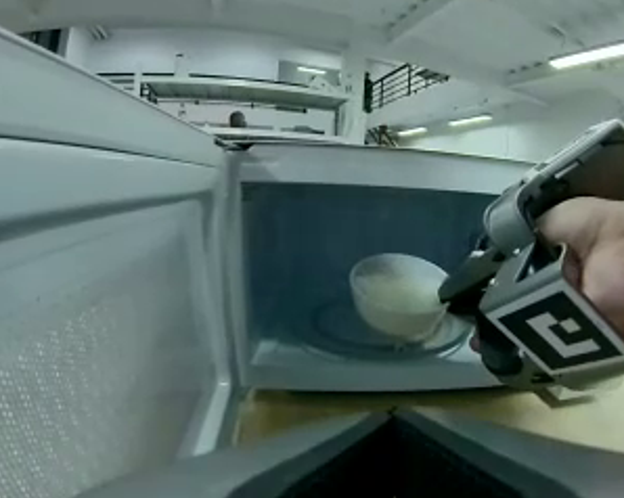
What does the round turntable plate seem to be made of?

Clear glass

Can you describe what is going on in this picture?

A hand-held gripper with a black-and-white square marker on it is holding a pale bowl inside an open white microwave, in a large room with bright ceiling lights.

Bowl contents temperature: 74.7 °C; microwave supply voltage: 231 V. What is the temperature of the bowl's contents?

The bowl's contents are at 74.7 °C.

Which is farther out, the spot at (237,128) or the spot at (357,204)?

The more distant is the spot at (237,128).

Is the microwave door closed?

No, it's open.

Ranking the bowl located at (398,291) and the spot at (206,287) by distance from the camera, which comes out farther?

The bowl located at (398,291).

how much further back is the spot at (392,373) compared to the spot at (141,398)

It's 15.9 cm deeper.

